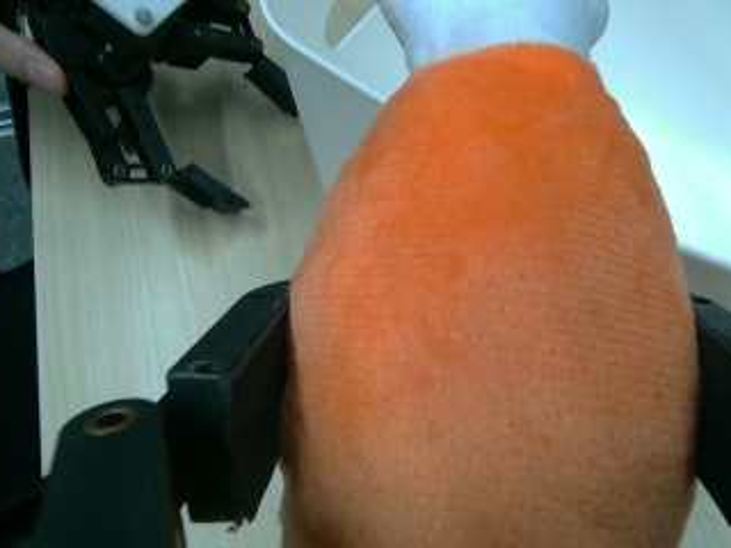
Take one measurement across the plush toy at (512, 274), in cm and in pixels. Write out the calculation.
Real size ≈ 6.1 cm
Opposite edges: (298, 274), (681, 274)
Size in the image = 681 - 298 = 383 px
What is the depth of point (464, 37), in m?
0.083
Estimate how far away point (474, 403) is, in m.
0.066
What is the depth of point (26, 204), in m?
1.013
